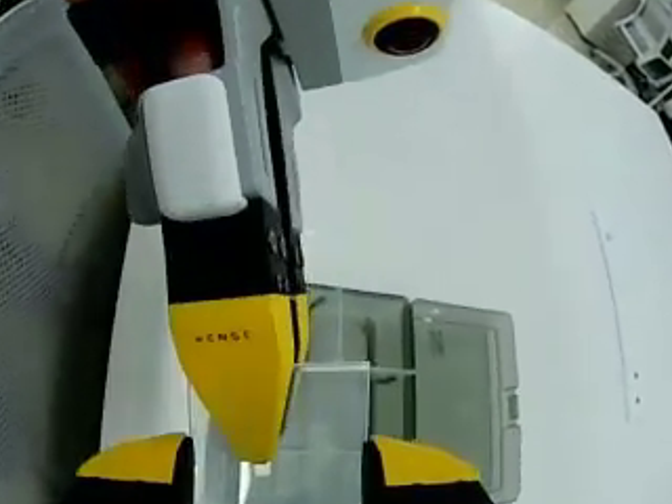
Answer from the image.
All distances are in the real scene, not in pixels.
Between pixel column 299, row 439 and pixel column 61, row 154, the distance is 9.4 in.
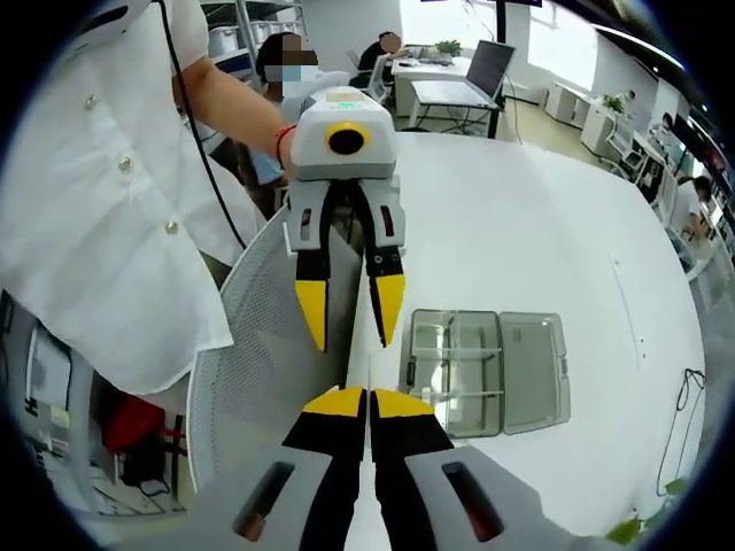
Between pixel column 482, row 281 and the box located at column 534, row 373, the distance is 6.6 in.
